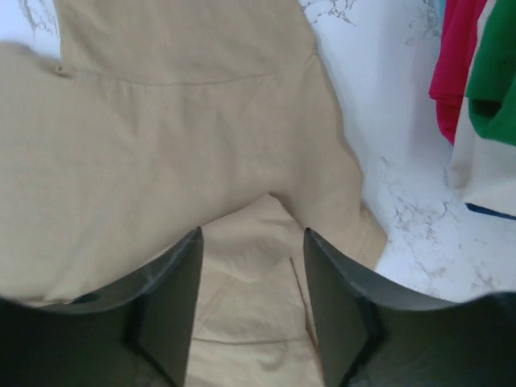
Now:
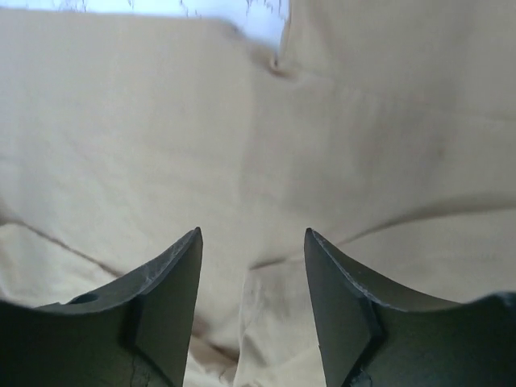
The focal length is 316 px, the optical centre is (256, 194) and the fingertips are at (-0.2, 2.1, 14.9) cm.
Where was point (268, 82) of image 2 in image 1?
[57, 82]
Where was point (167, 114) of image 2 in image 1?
out of view
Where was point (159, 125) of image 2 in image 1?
out of view
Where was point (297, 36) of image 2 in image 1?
[69, 50]
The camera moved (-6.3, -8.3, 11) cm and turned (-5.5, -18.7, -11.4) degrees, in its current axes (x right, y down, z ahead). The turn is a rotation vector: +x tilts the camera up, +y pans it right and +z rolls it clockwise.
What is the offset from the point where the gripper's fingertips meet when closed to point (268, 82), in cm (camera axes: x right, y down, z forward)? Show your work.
Match in image 1: (57, 82)
Lens distortion: small
With the camera's turn undone = (57, 82) rotated by (5.5, 18.7, 11.4) degrees = (200, 38)
Shift in x = 200 - 268 = -68 px
Pixels from centre = 200 - 256 = -56 px
Depth = (focal length · move right - pixels from centre · move ahead) / shift = (316 · (-6.3) - (-56) · 11) / (-68) = (-1990.8 - (-616)) / (-68) = -1374.8 / (-68) = 20.2 cm
Right of the camera = (x - centre x) · depth / focal length = (268 - 256) · 20.2 / 316 = 0.8 cm
Down from the camera = (y - centre y) · depth / focal length = (82 - 194) · 20.2 / 316 = -7.2 cm
Offset = (right, down, depth) - fingertips = (0.8, -7.2, 20.2) - (-0.2, 2.1, 14.9) = (1.0, -9.3, 5.3) cm
Between the fingers? no
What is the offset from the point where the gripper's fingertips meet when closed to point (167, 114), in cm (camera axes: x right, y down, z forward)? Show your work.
Match in image 1: out of view, so can't triangulate
Estimated depth ≈ 23.3 cm
Right of the camera = (x - centre x) · depth / focal length = (167 - 256) · 23.3 / 316 = -6.6 cm
Down from the camera = (y - centre y) · depth / focal length = (114 - 194) · 23.3 / 316 = -5.9 cm
Offset = (right, down, depth) - fingertips = (-6.6, -5.9, 23.3) - (-0.2, 2.1, 14.9) = (-6.4, -8.0, 8.4) cm
Between the fingers? no
